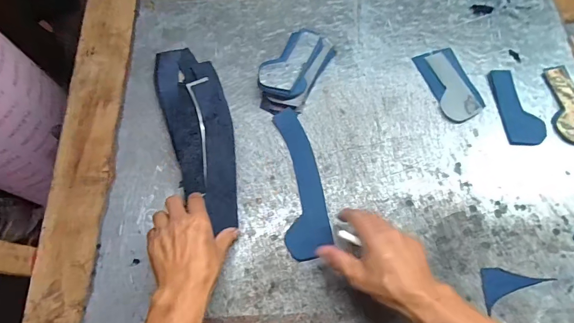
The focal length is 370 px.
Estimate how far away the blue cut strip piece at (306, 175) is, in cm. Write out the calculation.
Endpoints: (289, 108), (311, 259)
Real size ≈ 22.3 cm
Apparent size = sqrt((311 - 289)^2 + (259 - 108)^2) = 153 px
Distance from the camera = focal length * real size / apparent size = 370 * 22.3 / 153 = 53.9 cm
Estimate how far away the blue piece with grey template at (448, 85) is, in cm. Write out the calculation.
Endpoints: (431, 52), (470, 119)
Real size ≈ 12.4 cm
Apparent size = sqrt((470 - 431)^2 + (119 - 52)^2) = 78 px
Distance from the camera = focal length * real size / apparent size = 370 * 12.4 / 78 = 58.8 cm
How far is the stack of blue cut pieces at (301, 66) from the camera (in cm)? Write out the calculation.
Endpoints: (315, 32), (267, 111)
Real size ≈ 15.1 cm
Apparent size = sqrt((315 - 267)^2 + (111 - 32)^2) = 92 px
Distance from the camera = focal length * real size / apparent size = 370 * 15.1 / 92 = 60.7 cm
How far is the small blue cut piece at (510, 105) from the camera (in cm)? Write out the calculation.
Endpoints: (505, 70), (531, 145)
Real size ≈ 12.2 cm
Apparent size = sqrt((531 - 505)^2 + (145 - 70)^2) = 79 px
Distance from the camera = focal length * real size / apparent size = 370 * 12.2 / 79 = 57.1 cm
